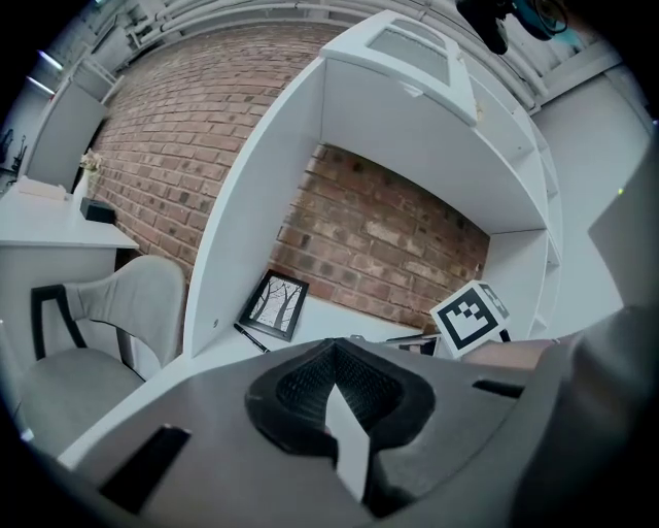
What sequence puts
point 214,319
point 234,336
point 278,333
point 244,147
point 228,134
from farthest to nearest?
point 228,134, point 278,333, point 234,336, point 214,319, point 244,147

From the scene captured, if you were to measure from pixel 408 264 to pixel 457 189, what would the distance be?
0.914ft

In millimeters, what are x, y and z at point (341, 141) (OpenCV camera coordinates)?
(29, -332, 363)

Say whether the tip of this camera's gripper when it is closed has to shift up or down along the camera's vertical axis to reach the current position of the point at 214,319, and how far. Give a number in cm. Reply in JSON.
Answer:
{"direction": "down", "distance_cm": 3.1}

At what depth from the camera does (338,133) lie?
1.105 feet

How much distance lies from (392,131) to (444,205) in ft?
1.248

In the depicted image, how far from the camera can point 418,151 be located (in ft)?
0.960

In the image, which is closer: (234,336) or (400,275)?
(234,336)

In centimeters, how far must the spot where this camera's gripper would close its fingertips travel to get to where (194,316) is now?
17.4

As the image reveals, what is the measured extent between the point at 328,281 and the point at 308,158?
35.1 centimetres

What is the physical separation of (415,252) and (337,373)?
1.648 feet

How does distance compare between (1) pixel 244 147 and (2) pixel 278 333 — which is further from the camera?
(2) pixel 278 333

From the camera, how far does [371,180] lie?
18.42 inches

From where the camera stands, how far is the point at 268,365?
68 mm

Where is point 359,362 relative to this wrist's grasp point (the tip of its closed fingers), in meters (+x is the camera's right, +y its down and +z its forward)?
(0.008, 0.003, -0.032)

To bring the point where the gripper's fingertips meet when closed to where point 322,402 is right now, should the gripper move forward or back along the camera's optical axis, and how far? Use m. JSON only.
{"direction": "back", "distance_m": 0.024}

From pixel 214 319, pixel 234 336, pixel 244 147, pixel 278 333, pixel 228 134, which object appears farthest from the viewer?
pixel 228 134

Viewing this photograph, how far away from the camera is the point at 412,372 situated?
59mm

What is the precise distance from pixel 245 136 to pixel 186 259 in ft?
1.563

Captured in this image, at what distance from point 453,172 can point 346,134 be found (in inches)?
11.37

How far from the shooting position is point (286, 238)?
454 mm

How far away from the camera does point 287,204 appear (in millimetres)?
360

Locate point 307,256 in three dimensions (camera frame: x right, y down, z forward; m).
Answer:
(-0.070, -0.020, 0.462)

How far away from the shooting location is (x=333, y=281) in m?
0.472

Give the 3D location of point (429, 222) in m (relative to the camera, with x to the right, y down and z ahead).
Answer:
(0.357, -0.146, 0.495)

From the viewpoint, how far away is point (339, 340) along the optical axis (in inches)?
4.01
